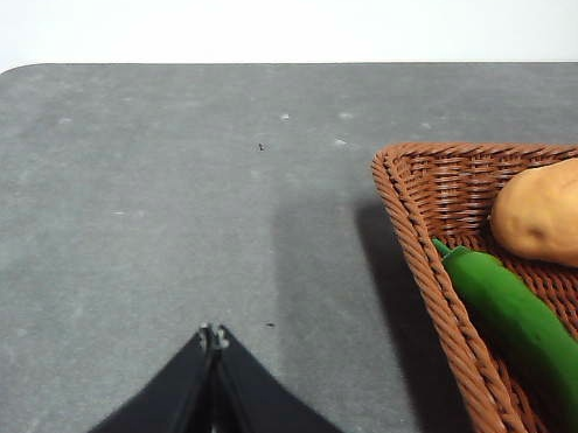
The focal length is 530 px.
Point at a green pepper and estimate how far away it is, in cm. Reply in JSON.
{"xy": [520, 323], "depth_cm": 25.2}
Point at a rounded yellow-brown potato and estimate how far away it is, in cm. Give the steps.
Location: (535, 209)
Endpoints: (534, 168), (534, 258)
Apparent span = 258 − 168 = 90 px
Physical span ≈ 5.4 cm
Distance from the camera = focal length × physical span / apparent span = 530 × 5.4 / 90 = 31.8 cm
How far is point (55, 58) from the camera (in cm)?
72.5
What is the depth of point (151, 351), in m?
0.289
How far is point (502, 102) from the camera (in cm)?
59.2
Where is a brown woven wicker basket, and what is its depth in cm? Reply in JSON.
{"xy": [439, 188], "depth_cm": 35.9}
